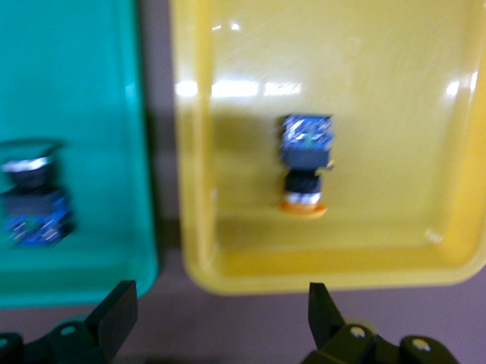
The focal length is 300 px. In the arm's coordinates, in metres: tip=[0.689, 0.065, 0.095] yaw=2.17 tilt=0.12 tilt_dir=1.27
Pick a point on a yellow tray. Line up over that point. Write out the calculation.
Yellow tray: pixel (396, 67)
Where the gripper would land: (223, 228)
Error right in the picture ~ 0.141 m
Error up in the picture ~ 0.134 m
Picture right, in the arm's axes = (cos(yaw), sin(yaw)) = (cos(2.17), sin(2.17)) = (-0.564, 0.826)
Picture up, in the arm's axes = (-sin(yaw), cos(yaw)) = (-0.826, -0.564)
Move = error right * picture right + error up * picture up = 0.141 * (-0.564, 0.826) + 0.134 * (-0.826, -0.564) = (-0.190, 0.041) m
Target = tip + move = (0.689, 0.065) + (-0.190, 0.041) = (0.499, 0.106) m
Distance to move = sqrt((-0.190)**2 + 0.041**2) = 0.194 m
Lined up to begin with (within 0.02 m)? 0.194 >= 0.02, so no
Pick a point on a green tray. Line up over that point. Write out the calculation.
Green tray: pixel (71, 85)
Where the gripper would land: (223, 228)
Error right in the picture ~ -0.113 m
Error up in the picture ~ 0.121 m
Picture right, in the arm's axes = (cos(yaw), sin(yaw)) = (cos(2.17), sin(2.17)) = (-0.564, 0.826)
Picture up, in the arm's axes = (-sin(yaw), cos(yaw)) = (-0.826, -0.564)
Move = error right * picture right + error up * picture up = -0.113 * (-0.564, 0.826) + 0.121 * (-0.826, -0.564) = (-0.036, -0.162) m
Target = tip + move = (0.689, 0.065) + (-0.036, -0.162) = (0.653, -0.097) m
Distance to move = sqrt((-0.036)**2 + (-0.162)**2) = 0.166 m
Lined up to begin with (within 0.02 m)? 0.166 >= 0.02, so no
